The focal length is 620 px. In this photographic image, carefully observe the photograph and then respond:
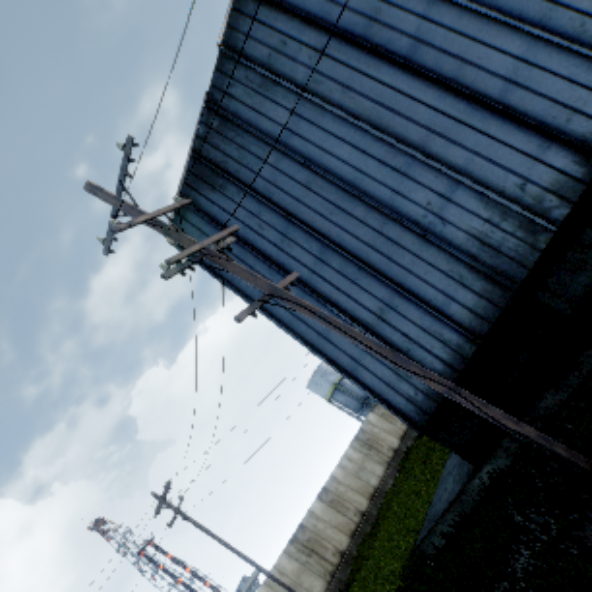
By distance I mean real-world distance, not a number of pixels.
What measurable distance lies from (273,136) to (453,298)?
6.20m

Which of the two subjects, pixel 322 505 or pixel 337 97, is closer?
pixel 337 97

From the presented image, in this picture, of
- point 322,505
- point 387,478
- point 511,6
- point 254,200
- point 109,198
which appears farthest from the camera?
point 387,478

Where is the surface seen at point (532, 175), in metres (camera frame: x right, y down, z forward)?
(4.63, -2.34, 13.20)

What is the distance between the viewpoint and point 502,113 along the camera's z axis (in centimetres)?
1319

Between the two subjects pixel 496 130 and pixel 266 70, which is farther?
pixel 266 70

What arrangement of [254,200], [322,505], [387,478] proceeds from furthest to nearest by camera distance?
[387,478]
[322,505]
[254,200]

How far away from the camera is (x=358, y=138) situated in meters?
15.2

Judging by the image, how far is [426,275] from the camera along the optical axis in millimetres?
14866

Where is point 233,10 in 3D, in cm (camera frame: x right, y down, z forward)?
(-168, -719, 1643)

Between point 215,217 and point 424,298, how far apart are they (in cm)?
665

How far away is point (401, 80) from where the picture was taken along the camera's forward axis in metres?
14.3

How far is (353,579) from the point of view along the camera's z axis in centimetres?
3054

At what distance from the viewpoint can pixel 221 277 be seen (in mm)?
18533

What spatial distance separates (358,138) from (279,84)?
8.66 feet

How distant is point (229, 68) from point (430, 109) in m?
5.74

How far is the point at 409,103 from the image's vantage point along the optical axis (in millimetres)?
14327

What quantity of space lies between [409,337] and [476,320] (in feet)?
5.62

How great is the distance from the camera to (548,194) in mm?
13099

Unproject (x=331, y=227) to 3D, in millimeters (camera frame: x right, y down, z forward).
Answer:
(833, -1682, 16046)

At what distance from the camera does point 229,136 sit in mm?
17294

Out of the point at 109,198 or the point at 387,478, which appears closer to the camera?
the point at 109,198

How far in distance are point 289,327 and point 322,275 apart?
6.31ft
